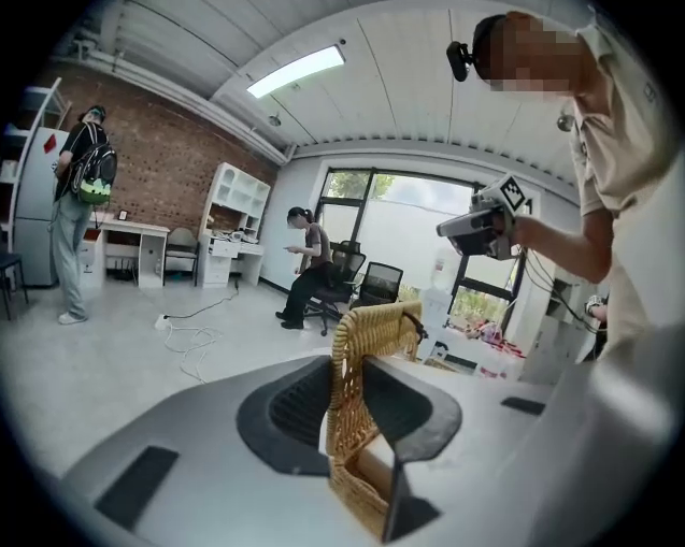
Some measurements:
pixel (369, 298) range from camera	2.09 meters
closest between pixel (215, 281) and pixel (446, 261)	Pixel (446, 261)
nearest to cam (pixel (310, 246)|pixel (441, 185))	Pixel (310, 246)
